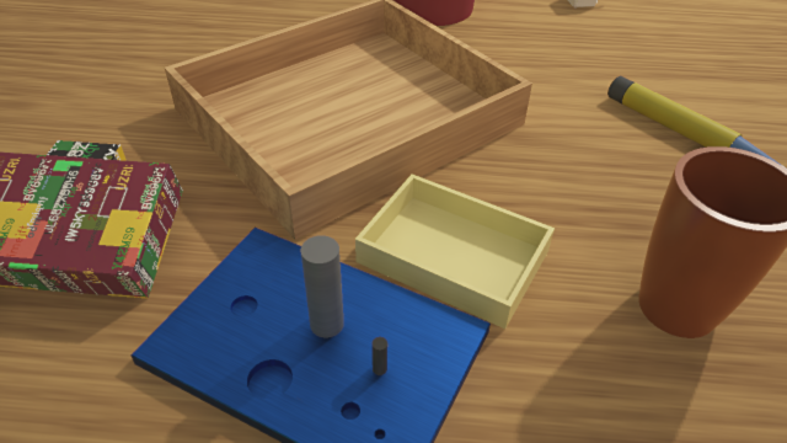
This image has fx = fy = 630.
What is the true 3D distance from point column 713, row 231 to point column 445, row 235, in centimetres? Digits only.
15.4
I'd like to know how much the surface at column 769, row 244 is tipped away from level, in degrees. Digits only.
89
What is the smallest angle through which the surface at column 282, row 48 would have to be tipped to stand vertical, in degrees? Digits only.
0
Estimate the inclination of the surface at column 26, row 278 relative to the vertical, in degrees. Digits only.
14
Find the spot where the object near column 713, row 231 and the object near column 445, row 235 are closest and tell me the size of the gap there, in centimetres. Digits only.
5.2
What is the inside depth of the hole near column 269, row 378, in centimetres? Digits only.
0.6
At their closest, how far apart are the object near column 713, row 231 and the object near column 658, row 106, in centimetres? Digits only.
12.5
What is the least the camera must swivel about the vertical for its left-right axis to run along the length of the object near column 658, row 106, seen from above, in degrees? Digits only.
49
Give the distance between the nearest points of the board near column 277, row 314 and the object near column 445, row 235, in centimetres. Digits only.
0.6
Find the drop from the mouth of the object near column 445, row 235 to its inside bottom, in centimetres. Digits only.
1.7
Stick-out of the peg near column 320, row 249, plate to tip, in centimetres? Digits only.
5.7
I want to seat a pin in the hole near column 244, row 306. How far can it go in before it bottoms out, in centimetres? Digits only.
0.3
